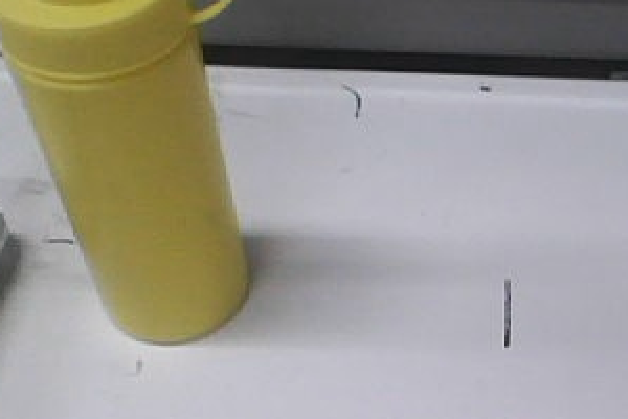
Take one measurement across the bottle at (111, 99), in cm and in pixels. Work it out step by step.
Physical size ≈ 5.8 cm
Opposite edges: (35, 123), (204, 70)
Size in the image = √((204 − 35)² + (123 − 70)²) = 177 px
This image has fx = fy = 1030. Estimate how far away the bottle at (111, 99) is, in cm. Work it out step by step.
Depth = focal length × physical size / size in the image = 1030 × 5.8 / 177 = 33.8 cm
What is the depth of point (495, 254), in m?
0.476
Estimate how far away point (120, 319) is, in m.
0.429
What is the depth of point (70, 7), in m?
0.318
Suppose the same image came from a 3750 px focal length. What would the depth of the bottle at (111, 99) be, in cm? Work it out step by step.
Depth = focal length × physical size / size in the image = 3750 × 5.8 / 177 = 122.9 cm
